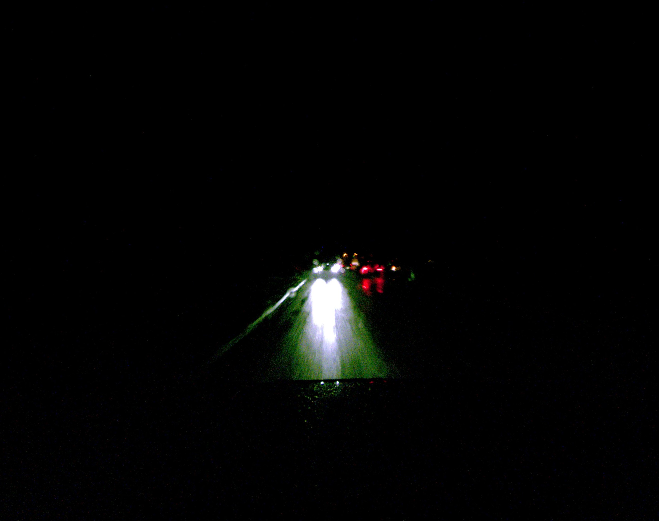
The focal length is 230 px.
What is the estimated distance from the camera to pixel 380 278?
846 inches

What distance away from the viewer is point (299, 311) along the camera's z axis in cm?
777

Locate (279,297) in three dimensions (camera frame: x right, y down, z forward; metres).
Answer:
(-2.29, 1.50, 10.22)

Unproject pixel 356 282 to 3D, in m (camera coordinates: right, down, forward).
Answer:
(1.99, 1.50, 18.21)

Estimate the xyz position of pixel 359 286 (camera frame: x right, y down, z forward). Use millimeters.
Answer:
(1890, 1502, 15229)

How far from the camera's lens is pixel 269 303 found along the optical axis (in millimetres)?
8647

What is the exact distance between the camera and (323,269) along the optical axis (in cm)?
2352

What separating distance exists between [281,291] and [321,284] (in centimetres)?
519

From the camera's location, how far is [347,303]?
9.08 m

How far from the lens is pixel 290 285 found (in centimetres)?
1454

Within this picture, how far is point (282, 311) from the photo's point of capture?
7.77 m

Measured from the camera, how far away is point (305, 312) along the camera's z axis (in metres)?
7.73

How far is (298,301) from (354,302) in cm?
241

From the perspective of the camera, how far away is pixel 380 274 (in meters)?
19.3
